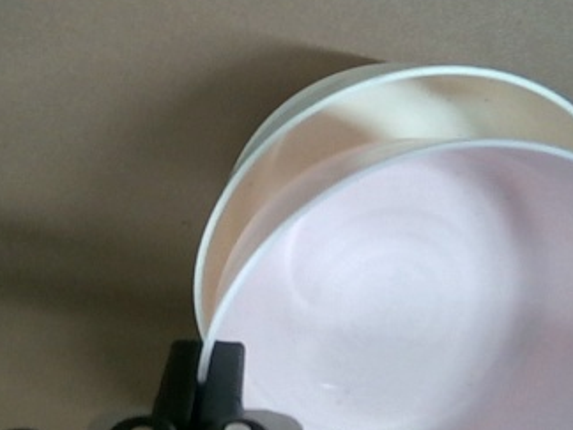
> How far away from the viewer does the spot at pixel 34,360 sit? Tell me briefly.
Roughly 22.0 cm from the viewpoint.
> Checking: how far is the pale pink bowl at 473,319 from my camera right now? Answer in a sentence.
Its depth is about 19.5 cm.
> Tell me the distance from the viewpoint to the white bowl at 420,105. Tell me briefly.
Maybe 21.3 cm.
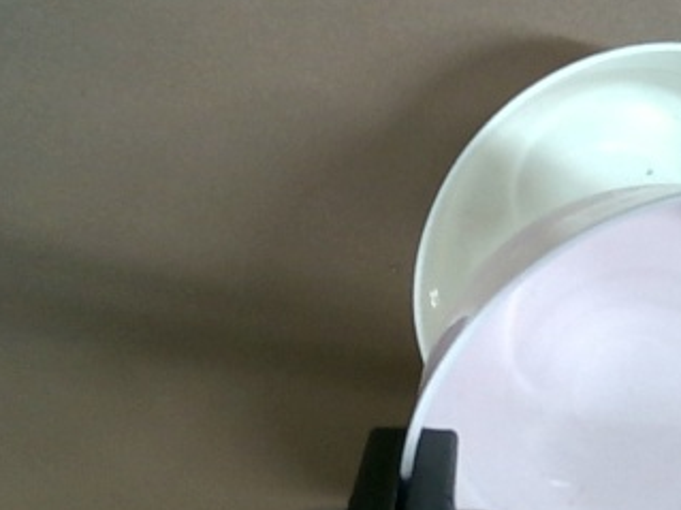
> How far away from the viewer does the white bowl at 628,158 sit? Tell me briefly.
Roughly 20.9 cm from the viewpoint.
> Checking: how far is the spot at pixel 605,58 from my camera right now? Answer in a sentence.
Its depth is about 19.7 cm.
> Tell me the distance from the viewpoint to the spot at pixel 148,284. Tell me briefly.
Maybe 23.8 cm.
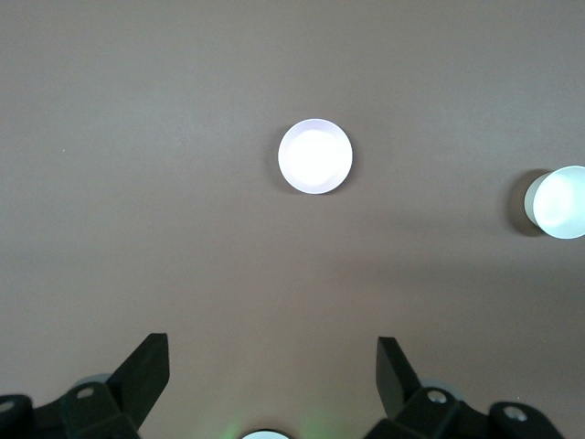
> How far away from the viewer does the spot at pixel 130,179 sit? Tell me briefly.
Roughly 63.5 cm from the viewpoint.
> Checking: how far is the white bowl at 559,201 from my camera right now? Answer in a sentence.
Its depth is about 59.6 cm.
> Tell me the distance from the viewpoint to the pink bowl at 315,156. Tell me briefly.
Maybe 60.9 cm.
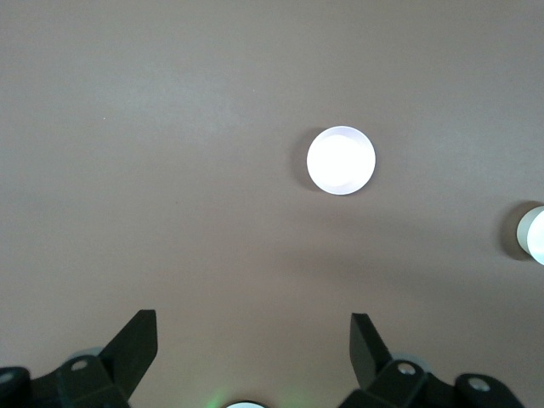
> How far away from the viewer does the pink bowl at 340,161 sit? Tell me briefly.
Roughly 61.6 cm from the viewpoint.
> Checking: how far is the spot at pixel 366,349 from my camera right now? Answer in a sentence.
Its depth is about 12.2 cm.
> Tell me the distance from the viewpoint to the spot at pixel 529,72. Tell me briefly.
Maybe 59.1 cm.
